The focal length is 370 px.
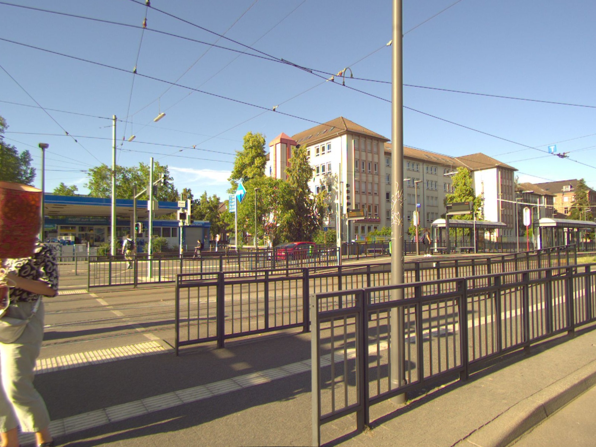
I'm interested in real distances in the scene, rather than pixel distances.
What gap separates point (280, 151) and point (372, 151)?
15.0 meters

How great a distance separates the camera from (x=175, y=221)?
53.0m

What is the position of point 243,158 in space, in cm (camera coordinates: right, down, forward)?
(-935, -1081, 6309)

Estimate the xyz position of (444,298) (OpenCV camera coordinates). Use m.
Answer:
(3.35, 1.65, 8.50)

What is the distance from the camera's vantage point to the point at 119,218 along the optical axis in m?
48.3

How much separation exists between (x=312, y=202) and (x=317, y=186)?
25.5 feet

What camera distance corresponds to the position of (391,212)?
324 cm

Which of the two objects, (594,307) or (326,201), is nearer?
(594,307)

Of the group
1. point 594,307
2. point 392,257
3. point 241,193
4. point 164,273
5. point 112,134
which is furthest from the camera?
point 241,193

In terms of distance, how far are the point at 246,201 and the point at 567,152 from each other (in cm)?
3442

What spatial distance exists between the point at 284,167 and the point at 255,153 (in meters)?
13.8

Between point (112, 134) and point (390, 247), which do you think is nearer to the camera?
point (390, 247)

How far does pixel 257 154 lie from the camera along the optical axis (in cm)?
6312

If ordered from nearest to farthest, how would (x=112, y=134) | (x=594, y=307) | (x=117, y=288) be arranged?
(x=594, y=307) → (x=117, y=288) → (x=112, y=134)

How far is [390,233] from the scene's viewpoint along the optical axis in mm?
3294

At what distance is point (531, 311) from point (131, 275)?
12.4m

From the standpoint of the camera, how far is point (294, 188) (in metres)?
54.8

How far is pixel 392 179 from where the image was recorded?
324 cm

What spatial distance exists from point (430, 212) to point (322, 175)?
3092cm

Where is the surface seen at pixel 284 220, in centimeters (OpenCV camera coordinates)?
(-169, -35, 4617)

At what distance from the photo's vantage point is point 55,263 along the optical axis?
230 cm

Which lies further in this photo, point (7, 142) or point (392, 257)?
point (7, 142)

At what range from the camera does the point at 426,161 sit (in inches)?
3081
